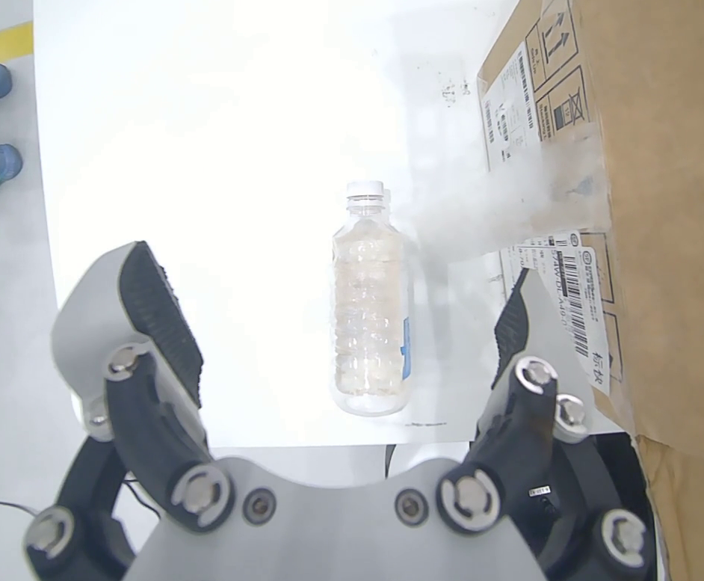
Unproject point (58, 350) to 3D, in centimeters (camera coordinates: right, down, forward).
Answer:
(-7.0, 1.5, 8.2)

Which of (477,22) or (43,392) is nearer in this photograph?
(477,22)

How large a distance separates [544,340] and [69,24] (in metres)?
0.475

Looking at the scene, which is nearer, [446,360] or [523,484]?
[523,484]

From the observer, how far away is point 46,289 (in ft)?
3.334

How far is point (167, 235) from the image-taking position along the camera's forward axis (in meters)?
0.329

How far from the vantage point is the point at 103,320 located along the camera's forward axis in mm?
87

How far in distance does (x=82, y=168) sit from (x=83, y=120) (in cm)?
4.8

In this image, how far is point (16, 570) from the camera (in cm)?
114.7

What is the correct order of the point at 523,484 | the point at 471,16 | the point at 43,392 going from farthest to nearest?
the point at 43,392 > the point at 471,16 > the point at 523,484

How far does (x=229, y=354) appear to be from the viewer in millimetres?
343

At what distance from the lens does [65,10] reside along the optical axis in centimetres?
29.8

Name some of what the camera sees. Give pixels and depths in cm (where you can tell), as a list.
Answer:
- white table (232, 42): 29.6 cm
- clear water bottle (370, 306)

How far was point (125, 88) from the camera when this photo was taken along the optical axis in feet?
1.010

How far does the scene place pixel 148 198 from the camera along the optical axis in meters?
0.324

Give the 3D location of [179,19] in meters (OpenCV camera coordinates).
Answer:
(-0.161, -0.251, 0.295)

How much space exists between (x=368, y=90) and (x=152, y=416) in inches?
12.05

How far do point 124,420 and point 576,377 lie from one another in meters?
0.108
